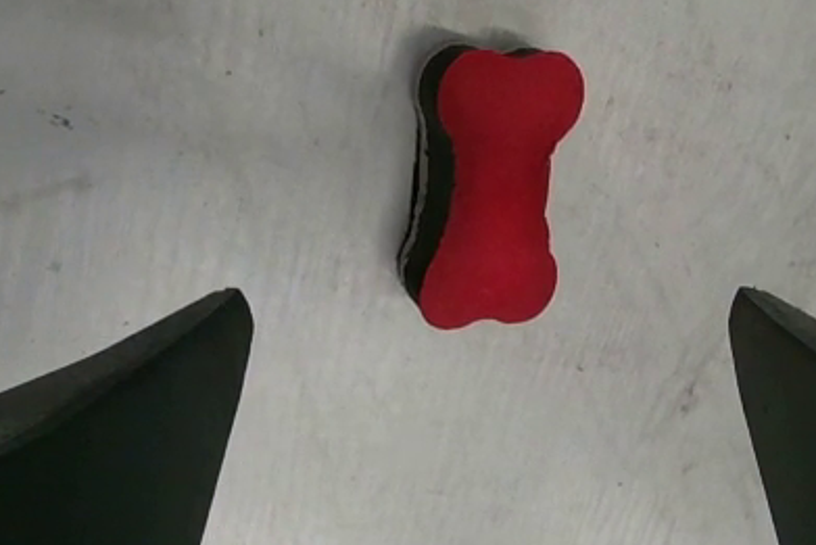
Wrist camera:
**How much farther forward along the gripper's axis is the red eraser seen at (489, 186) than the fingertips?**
5.1 centimetres

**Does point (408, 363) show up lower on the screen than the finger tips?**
yes

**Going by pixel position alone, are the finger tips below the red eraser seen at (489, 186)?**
yes

